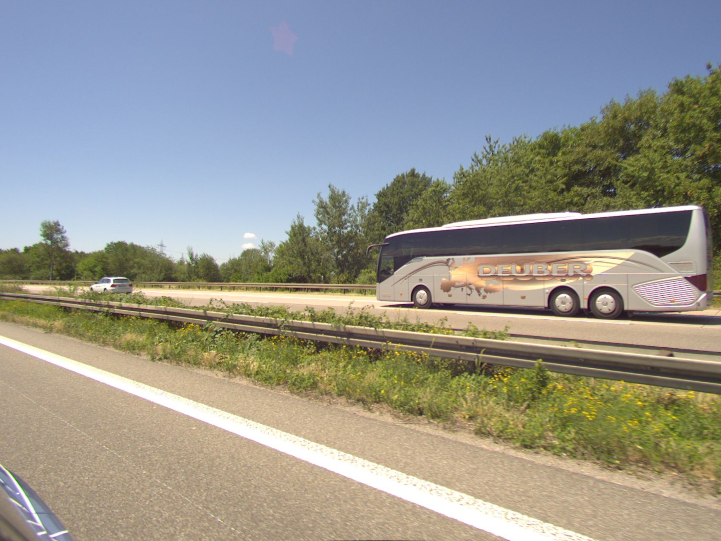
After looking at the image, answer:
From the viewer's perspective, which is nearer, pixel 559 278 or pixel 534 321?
pixel 534 321

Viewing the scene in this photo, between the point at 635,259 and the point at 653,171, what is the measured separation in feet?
46.4

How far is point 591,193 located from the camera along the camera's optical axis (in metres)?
29.6

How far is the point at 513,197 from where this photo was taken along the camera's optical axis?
29.9 m

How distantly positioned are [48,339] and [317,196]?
3098cm

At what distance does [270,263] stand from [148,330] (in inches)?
1741

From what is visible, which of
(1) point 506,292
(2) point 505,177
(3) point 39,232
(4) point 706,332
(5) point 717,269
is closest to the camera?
(4) point 706,332

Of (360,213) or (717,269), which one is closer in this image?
(717,269)

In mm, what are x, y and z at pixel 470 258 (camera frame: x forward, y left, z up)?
(17857, -4424, 477)

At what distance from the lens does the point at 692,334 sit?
10.8m

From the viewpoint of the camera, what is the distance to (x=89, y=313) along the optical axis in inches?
551

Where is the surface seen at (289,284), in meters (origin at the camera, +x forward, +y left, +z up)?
(43.02, 6.70, -1.32)

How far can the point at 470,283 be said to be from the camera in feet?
58.6

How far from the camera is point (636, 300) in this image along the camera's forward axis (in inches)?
549

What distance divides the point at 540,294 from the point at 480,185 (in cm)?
1739

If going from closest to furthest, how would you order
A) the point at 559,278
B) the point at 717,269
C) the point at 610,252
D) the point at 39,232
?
1. the point at 717,269
2. the point at 610,252
3. the point at 559,278
4. the point at 39,232

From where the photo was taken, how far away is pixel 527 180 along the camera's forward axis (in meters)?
30.8

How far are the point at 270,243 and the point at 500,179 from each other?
31775 mm

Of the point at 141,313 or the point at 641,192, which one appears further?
the point at 641,192

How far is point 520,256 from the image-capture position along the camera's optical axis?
1645 centimetres

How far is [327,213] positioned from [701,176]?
2757cm

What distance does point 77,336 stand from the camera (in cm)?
1134

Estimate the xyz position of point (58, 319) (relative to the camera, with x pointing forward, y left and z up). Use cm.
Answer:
(1502, 977, -155)
